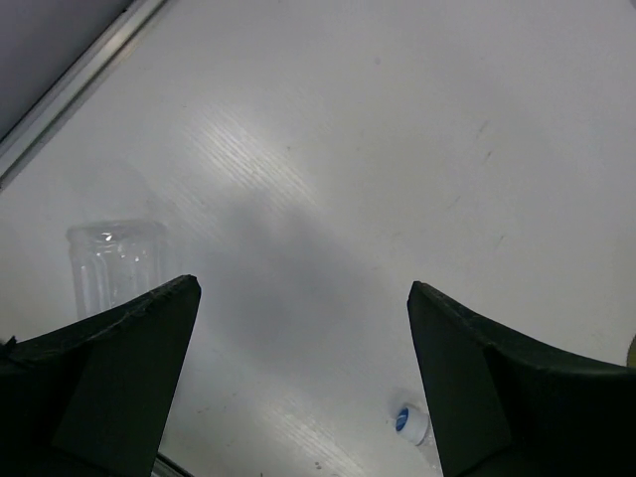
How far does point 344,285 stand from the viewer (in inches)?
14.87

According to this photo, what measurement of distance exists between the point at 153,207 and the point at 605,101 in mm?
459

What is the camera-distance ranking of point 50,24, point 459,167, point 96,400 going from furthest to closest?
point 459,167
point 50,24
point 96,400

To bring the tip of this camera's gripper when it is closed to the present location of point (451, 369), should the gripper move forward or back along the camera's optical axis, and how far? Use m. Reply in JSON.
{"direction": "back", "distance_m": 0.048}

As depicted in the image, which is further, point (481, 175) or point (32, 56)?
point (481, 175)

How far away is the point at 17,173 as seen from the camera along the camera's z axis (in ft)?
1.071

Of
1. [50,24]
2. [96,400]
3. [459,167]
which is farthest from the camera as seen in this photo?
[459,167]

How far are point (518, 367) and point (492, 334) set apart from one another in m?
0.022

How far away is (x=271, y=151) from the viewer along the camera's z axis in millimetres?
354

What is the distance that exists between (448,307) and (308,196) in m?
0.264

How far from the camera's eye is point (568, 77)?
38.8cm

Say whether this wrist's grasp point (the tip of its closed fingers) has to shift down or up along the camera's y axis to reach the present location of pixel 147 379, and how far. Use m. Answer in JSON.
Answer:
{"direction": "down", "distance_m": 0.021}

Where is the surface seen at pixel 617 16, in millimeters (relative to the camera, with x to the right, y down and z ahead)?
(300, -226, 388)

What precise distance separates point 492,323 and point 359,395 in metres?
0.322

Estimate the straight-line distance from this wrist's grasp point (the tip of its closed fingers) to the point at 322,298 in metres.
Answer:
0.230

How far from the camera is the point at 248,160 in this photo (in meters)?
0.352

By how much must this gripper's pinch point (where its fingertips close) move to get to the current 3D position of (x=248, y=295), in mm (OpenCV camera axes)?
(-59, 33, 217)

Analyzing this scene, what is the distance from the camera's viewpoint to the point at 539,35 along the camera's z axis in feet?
1.242

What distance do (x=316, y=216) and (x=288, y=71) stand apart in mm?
133

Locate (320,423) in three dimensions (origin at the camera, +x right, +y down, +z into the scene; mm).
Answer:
(2, 183, 391)

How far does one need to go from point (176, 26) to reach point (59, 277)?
241 mm

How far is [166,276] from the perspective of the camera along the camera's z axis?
1.160 feet

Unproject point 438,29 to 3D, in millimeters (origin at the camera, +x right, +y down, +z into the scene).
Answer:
(113, -200, 364)

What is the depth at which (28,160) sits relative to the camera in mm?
327

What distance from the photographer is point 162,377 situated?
0.385ft

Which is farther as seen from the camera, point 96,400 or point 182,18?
point 182,18

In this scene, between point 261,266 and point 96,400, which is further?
point 261,266
